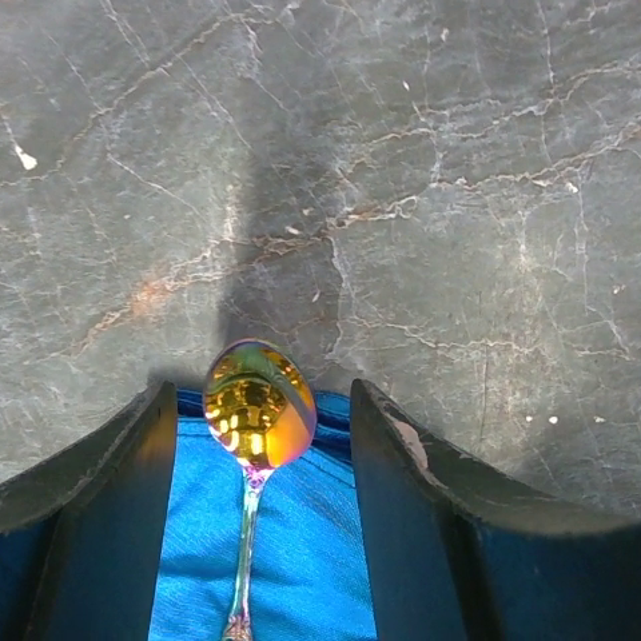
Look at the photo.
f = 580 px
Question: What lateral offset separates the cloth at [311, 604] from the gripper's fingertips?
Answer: right 0.017 meters

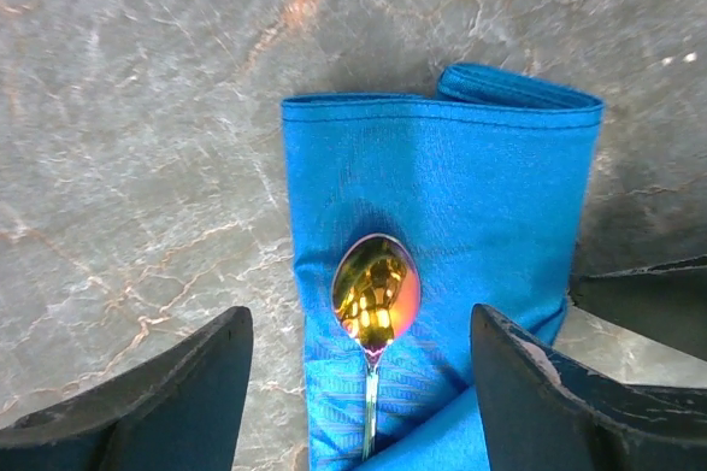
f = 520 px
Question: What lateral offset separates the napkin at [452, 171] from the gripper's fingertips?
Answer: right 0.032 meters

